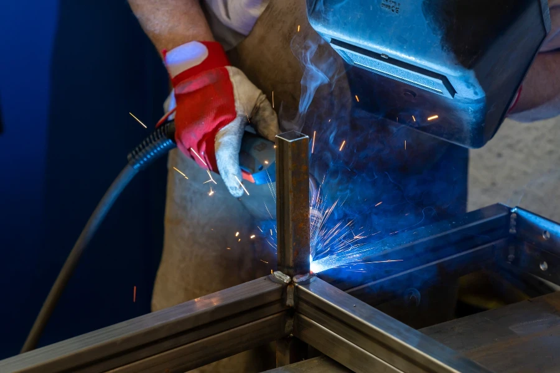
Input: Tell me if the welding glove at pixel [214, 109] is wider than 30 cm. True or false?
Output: false
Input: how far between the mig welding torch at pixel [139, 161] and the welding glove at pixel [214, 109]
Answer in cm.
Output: Approximately 17 cm.
